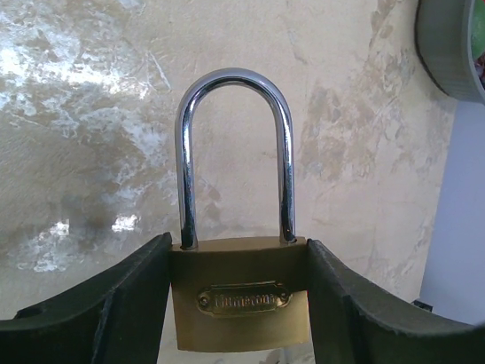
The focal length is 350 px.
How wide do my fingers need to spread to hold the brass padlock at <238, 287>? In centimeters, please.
about 4.6 cm
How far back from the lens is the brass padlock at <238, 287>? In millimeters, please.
about 137 mm
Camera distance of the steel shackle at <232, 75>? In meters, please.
about 0.135 m
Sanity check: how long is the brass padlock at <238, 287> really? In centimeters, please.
about 11.4 cm
